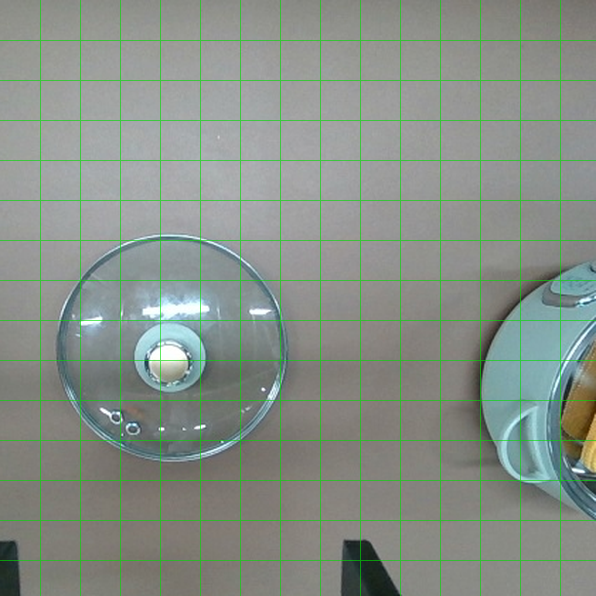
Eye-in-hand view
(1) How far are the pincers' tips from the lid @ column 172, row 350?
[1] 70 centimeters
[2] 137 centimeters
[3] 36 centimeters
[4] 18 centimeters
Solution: [3]
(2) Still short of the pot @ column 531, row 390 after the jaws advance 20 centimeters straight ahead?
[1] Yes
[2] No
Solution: [1]
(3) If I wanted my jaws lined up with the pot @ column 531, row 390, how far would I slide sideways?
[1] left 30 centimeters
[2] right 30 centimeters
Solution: [2]
